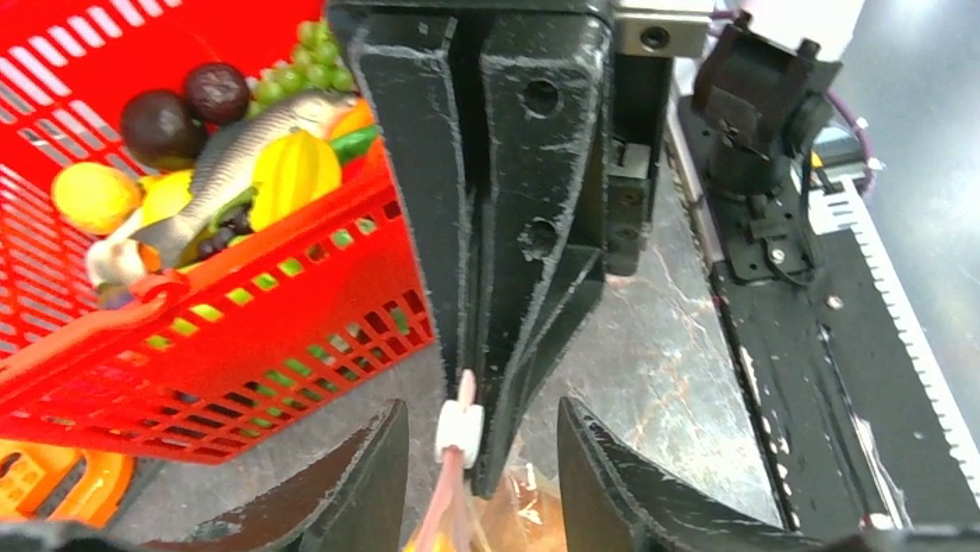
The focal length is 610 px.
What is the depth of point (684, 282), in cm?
49.0
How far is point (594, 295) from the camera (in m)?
0.19
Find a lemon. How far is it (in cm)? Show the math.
Location: (94, 189)
Edge pixels: (68, 220), (117, 171)
Size in the image = sqrt((117 - 68)^2 + (220 - 171)^2) = 69 px
Real size: about 5.5 cm
Depth = focal length * real size / size in the image = 610 * 5.5 / 69 = 48.6 cm
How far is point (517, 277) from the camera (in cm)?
14.2
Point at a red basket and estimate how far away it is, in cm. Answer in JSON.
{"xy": [144, 380], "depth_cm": 34.1}
